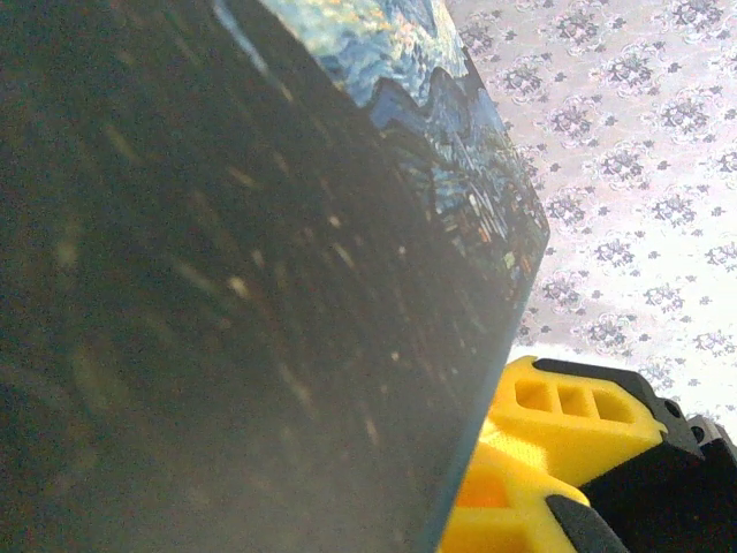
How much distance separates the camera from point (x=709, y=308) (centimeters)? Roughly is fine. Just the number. 59
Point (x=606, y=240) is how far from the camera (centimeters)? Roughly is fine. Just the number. 61
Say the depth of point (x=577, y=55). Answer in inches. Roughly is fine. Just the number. 23
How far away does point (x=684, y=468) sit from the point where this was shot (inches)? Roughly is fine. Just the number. 5
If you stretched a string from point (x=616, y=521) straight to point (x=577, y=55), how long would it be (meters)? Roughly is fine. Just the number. 0.60
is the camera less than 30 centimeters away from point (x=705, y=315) no
